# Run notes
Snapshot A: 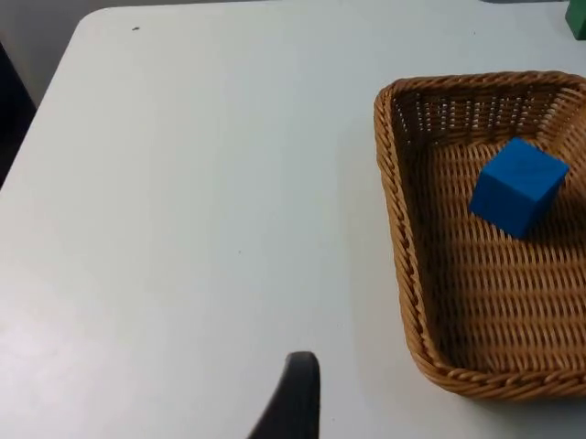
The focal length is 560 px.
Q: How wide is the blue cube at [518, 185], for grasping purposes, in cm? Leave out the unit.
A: 6
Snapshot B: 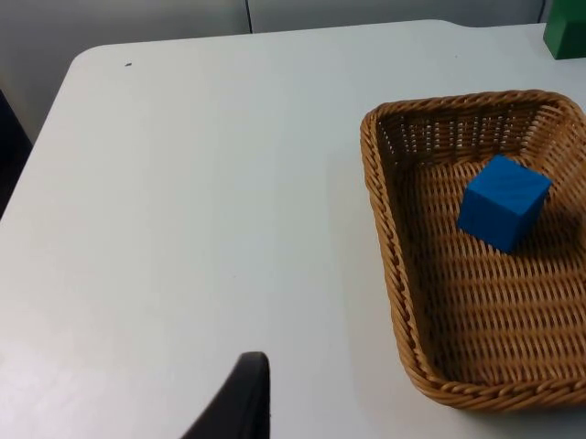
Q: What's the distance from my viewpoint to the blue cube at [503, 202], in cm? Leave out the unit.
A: 44
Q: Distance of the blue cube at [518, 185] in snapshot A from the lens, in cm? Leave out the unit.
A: 43
